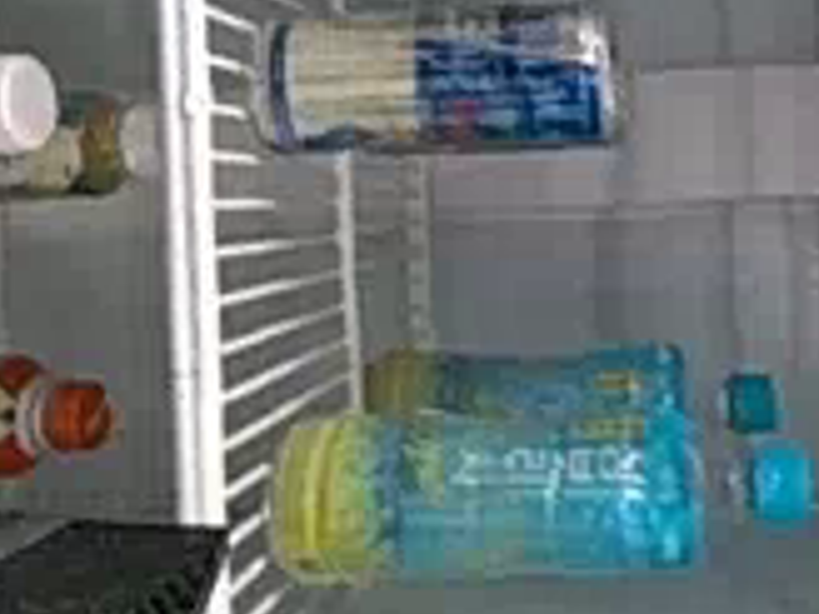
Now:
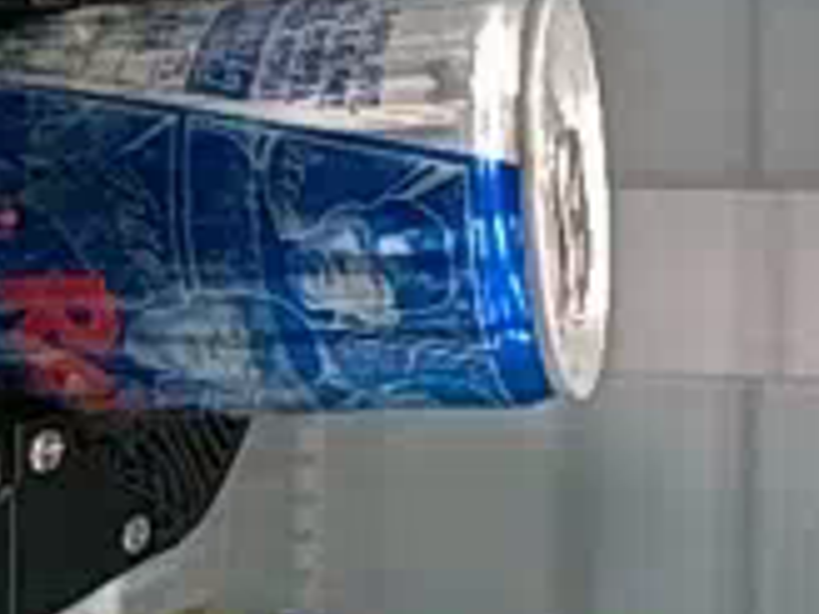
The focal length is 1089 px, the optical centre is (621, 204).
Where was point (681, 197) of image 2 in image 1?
[679, 76]
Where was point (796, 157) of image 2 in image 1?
[755, 43]
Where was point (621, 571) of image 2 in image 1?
hidden
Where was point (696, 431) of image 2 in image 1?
[693, 243]
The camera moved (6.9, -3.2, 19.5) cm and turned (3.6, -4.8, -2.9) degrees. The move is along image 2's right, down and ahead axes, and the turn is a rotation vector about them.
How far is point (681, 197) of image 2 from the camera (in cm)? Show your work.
In image 1: (679, 76)
Lens distortion: small
With the camera's turn undone = (679, 76) rotated by (-3.6, 4.8, 2.9) degrees = (775, 150)
Disparity in x = 775 - 681 = 94 px
Pixels from centre = 775 - 621 = 154 px
Depth = (focal length × move right - pixels from centre × move ahead) / disparity = (1089 × 6.9 - 154 × 19.5) / 94 = (7514.1 - 3003) / 94 = 4511.1 / 94 = 48.0 cm
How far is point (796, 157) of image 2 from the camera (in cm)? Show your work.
In image 1: (755, 43)
Lens distortion: small
With the camera's turn undone = (755, 43) rotated by (-3.6, 4.8, 2.9) degrees = (854, 120)
Disparity in x = 854 - 796 = 58 px
Pixels from centre = 854 - 621 = 233 px
Depth = (focal length × move right - pixels from centre × move ahead) / disparity = (1089 × 6.9 - 233 × 19.5) / 58 = (7514.1 - 4543.5) / 58 = 2970.6 / 58 = 51.2 cm
